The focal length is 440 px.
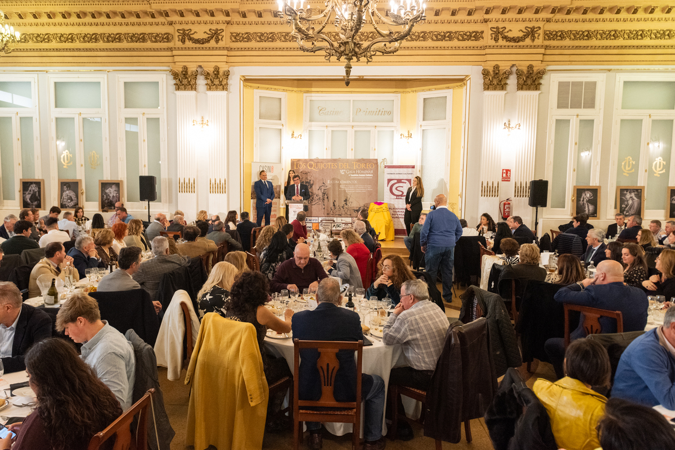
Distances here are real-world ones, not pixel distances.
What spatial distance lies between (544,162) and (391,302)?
7.94 metres

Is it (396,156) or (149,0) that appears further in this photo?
(396,156)

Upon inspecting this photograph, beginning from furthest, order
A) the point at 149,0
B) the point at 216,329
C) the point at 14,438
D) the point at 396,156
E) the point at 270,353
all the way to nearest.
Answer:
the point at 396,156, the point at 149,0, the point at 270,353, the point at 216,329, the point at 14,438

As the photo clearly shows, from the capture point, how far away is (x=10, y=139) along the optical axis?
11.0 metres

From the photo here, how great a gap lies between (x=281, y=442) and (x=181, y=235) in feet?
18.6

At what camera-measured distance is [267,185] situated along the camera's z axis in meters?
11.1

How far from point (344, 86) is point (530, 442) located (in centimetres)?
1139

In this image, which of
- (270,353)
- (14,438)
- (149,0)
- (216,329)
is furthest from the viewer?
(149,0)

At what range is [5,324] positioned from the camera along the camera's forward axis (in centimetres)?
280

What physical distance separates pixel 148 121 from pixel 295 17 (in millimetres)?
7040

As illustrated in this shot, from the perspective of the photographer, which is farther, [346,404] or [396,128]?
[396,128]

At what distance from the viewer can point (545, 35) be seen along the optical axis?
996cm

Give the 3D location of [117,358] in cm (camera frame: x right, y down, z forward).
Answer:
(-117, 72, 235)

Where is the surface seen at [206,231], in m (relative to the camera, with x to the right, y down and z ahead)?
(-2.04, 0.10, 6.88)

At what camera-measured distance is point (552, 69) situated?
10.1 meters

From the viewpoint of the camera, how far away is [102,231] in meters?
5.72

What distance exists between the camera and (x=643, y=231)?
6164 millimetres

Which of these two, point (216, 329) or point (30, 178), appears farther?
point (30, 178)

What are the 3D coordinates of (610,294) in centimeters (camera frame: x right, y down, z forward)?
(218, 55, 352)

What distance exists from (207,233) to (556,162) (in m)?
8.07

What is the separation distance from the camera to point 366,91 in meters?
12.3

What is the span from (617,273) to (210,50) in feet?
32.1

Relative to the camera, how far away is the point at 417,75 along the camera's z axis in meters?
10.3
